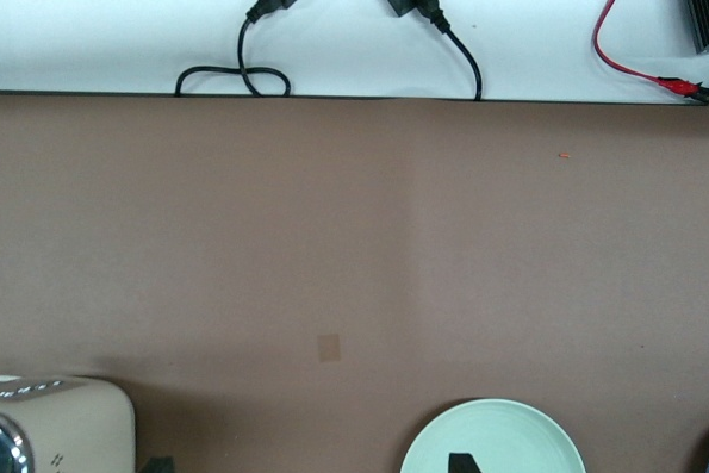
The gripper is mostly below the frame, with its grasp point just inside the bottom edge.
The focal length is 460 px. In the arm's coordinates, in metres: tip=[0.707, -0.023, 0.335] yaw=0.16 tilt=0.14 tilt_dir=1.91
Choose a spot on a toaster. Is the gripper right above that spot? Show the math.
Toaster: pixel (47, 443)
Spot straight below the gripper: (342, 361)
Offset right in the image ≈ -0.227 m
Offset up in the image ≈ -0.044 m
Image right, in the arm's axes = (cos(yaw), sin(yaw)) = (cos(0.16), sin(0.16)) = (0.987, 0.159)
Image up, in the arm's axes = (-sin(yaw), cos(yaw)) = (-0.159, 0.987)
Move = offset right × image right + offset up × image up = -0.227 × (0.987, 0.159) + (-0.044) × (-0.159, 0.987) = (-0.217, -0.080) m
Goal = tip + move = (0.707, -0.023) + (-0.217, -0.080) = (0.490, -0.103) m
Length of the move = √((-0.217)² + (-0.080)²) = 0.231 m
Lined up (within 0.02 m)? 0.231 ≥ 0.02, so no
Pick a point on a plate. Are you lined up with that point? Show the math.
Plate: pixel (528, 459)
Spot straight below the gripper: (342, 361)
Offset right in the image ≈ 0.198 m
Offset up in the image ≈ -0.107 m
Image right, in the arm's axes = (cos(yaw), sin(yaw)) = (cos(0.16), sin(0.16)) = (0.987, 0.159)
Image up, in the arm's axes = (-sin(yaw), cos(yaw)) = (-0.159, 0.987)
Move = offset right × image right + offset up × image up = 0.198 × (0.987, 0.159) + (-0.107) × (-0.159, 0.987) = (0.212, -0.074) m
Goal = tip + move = (0.707, -0.023) + (0.212, -0.074) = (0.919, -0.097) m
Length of the move = √(0.212² + (-0.074)²) = 0.225 m
Lined up (within 0.02 m)? 0.225 ≥ 0.02, so no
